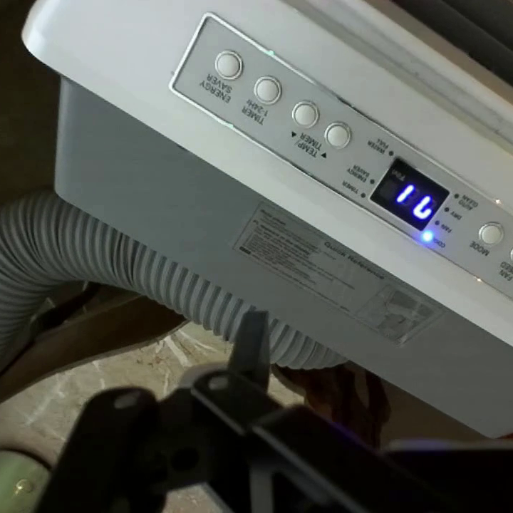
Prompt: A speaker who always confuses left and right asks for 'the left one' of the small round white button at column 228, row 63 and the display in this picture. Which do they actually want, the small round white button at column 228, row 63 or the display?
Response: the display

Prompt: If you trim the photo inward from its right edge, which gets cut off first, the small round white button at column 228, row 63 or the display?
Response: the display

